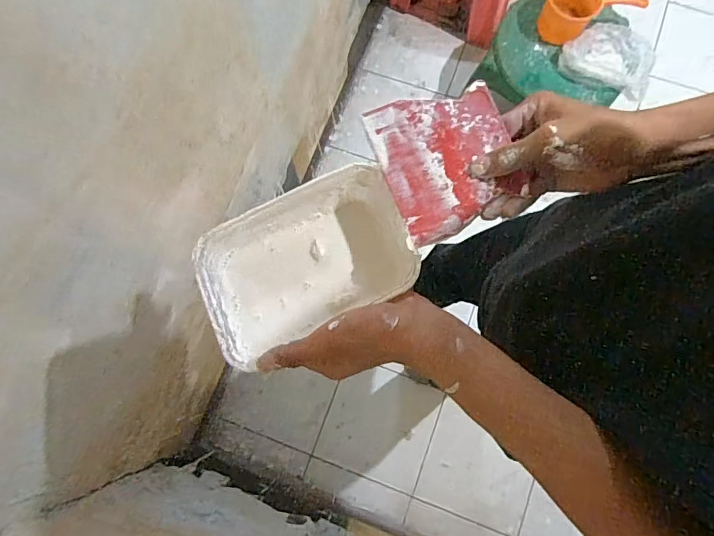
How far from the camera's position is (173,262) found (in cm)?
74.4

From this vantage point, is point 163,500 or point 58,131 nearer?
point 58,131

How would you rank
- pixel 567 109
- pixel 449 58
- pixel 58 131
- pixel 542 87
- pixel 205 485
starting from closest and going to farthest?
1. pixel 567 109
2. pixel 58 131
3. pixel 205 485
4. pixel 542 87
5. pixel 449 58

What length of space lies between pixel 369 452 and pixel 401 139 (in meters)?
1.07

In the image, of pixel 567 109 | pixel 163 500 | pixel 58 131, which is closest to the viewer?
pixel 567 109

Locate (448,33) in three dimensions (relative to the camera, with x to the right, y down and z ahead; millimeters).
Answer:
(290, -747, 1457)

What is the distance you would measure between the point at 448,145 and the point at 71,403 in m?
0.61

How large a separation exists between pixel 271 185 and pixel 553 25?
2.834 feet

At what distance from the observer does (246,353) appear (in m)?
0.37

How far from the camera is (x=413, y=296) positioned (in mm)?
349

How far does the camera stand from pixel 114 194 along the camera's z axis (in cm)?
56.7

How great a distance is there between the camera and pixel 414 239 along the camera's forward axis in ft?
1.18

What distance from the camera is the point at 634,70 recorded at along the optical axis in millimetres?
1152

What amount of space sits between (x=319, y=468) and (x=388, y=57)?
124.1cm

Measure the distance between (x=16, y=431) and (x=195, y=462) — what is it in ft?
1.96

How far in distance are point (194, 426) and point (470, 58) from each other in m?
1.30

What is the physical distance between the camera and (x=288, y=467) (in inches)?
46.75

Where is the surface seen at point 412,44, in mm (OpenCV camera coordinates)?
(179, -713, 1464)

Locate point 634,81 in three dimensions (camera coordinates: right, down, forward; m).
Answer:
(0.698, -0.470, 1.154)

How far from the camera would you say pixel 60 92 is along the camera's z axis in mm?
448

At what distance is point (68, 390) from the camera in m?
0.62

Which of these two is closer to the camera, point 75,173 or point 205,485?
point 75,173

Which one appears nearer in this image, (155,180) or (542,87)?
(155,180)
